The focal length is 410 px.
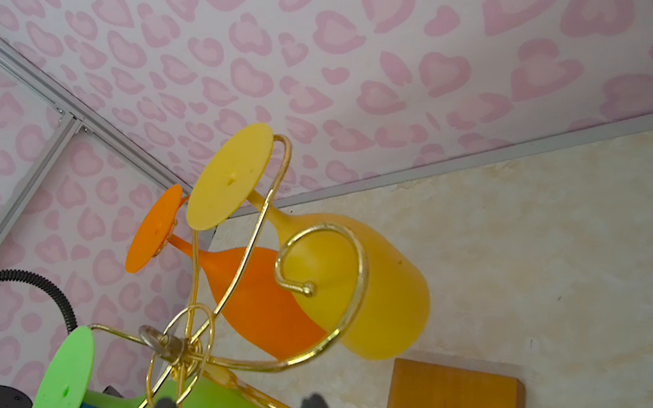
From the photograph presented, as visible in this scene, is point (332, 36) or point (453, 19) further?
point (332, 36)

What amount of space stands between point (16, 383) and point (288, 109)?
672 mm

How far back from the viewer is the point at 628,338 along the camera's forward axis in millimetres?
409

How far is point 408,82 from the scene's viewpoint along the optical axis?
0.556m

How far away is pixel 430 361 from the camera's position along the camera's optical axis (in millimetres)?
491

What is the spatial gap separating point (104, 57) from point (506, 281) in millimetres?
667

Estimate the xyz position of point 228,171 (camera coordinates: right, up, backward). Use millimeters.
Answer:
(-62, 19, -249)

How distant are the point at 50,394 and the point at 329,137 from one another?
521 mm

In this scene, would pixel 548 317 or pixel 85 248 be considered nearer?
pixel 548 317

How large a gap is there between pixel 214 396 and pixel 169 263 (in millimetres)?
672

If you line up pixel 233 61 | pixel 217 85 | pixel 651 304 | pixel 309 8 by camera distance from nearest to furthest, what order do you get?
pixel 651 304
pixel 309 8
pixel 233 61
pixel 217 85

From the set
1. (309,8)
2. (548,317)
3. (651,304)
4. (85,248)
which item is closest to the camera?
(651,304)

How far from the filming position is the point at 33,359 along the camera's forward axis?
678mm

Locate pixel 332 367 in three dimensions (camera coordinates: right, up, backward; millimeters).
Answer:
(2, -198, -557)

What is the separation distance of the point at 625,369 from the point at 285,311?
27.6cm

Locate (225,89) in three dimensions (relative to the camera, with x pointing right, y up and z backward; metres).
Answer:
(-0.165, 0.175, -0.643)

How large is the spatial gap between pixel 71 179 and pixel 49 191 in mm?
51

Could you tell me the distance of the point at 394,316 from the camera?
296 mm

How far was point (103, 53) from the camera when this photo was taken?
0.635 metres

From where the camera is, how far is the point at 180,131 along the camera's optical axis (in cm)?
76.8

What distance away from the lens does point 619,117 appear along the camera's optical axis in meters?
0.532

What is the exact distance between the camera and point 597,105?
0.526m
